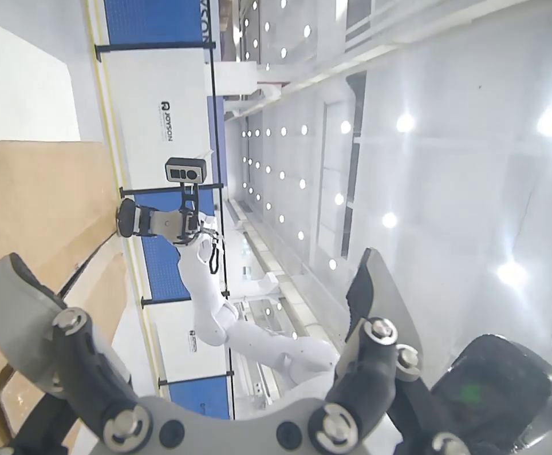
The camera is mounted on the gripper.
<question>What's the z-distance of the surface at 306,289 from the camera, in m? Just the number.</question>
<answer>7.267</answer>
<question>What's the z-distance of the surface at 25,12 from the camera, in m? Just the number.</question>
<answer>1.277</answer>
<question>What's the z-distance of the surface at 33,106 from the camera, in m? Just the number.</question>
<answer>0.423</answer>
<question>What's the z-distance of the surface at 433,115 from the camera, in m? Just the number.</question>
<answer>4.762</answer>
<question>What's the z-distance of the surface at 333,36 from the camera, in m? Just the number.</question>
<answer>5.425</answer>
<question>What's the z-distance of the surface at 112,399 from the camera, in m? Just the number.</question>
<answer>0.058</answer>
